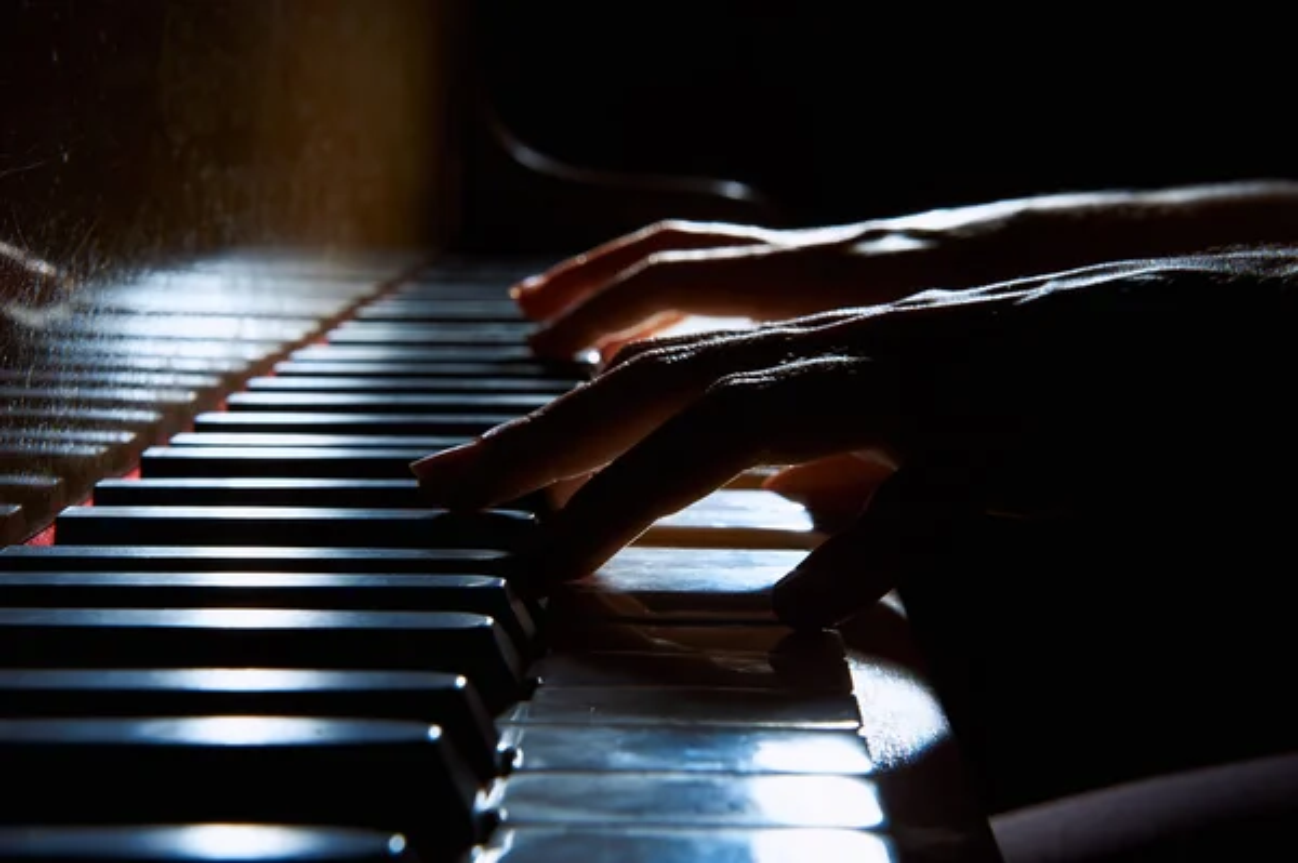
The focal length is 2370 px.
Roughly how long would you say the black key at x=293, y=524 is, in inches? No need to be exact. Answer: 4
